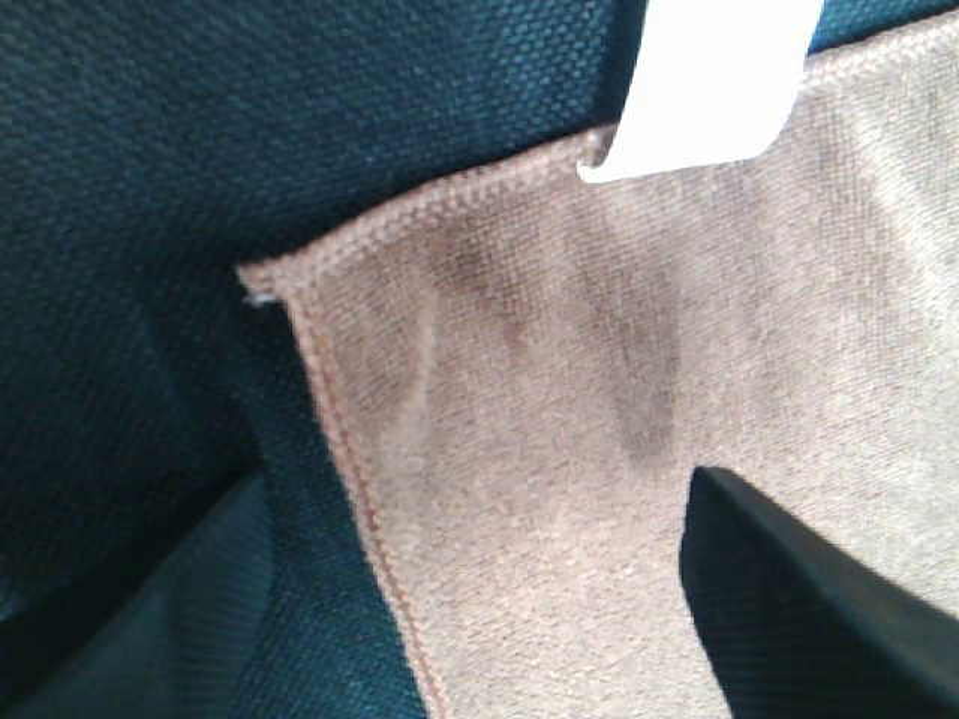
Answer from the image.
what sideways move puts the gripper in line with the tag at pixel <705, 84>?

Right: 36 millimeters.

what sideways move puts the gripper in line with the towel at pixel <631, 448>?

Right: 29 millimeters.

Project the fingertip-to-tag at pixel <705, 84> vector onto the approach axis: how long is it?

18 millimeters.

How far past the fingertips, in the pointing direction, is the towel at pixel <631, 448>?

17 millimeters.

image from the wrist: is it up or down to get on the tag at pixel <705, 84>

Up.

What vertical correction in the tool frame aligns the tool tip with the towel at pixel <631, 448>?

Up: 3 millimeters.

